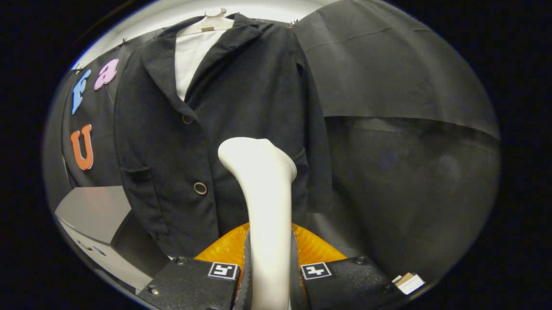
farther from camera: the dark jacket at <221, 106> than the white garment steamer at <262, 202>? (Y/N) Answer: Y.
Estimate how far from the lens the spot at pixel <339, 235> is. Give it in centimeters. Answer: 56.9 centimeters.
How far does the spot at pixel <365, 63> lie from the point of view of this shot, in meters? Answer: 0.354 meters.
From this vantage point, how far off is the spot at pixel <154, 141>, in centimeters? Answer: 17.3 centimeters.
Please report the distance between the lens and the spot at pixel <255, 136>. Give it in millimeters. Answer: 220 millimeters.
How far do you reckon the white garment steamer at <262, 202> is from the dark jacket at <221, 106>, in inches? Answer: 6.6 inches.
